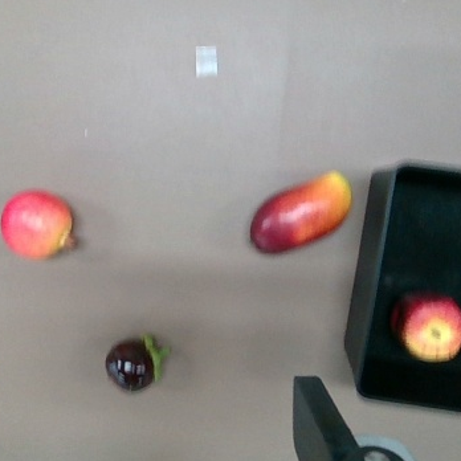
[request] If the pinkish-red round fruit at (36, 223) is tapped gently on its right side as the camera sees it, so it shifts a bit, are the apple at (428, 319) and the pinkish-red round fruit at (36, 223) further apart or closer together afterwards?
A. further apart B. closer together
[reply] A
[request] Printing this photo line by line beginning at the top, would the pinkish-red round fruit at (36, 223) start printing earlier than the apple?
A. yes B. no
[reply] A
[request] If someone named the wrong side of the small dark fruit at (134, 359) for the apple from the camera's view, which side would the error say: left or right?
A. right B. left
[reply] B
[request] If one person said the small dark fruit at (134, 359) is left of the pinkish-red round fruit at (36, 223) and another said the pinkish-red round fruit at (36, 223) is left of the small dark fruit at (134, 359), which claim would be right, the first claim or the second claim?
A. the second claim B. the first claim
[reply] A
